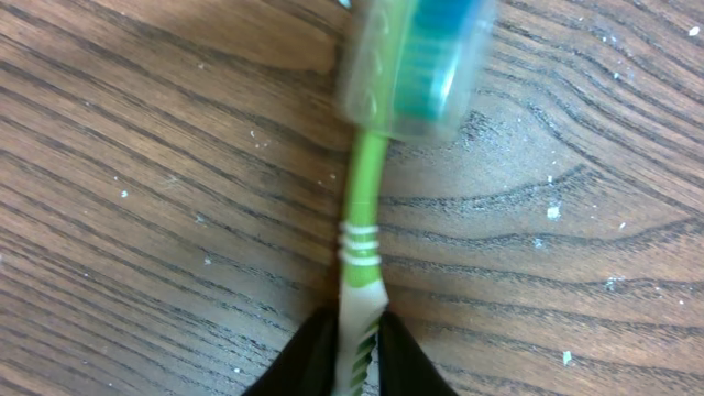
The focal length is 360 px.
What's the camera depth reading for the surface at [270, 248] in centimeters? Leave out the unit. 9.6
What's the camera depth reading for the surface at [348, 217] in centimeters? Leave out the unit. 9.1
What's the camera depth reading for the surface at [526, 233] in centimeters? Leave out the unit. 9.2
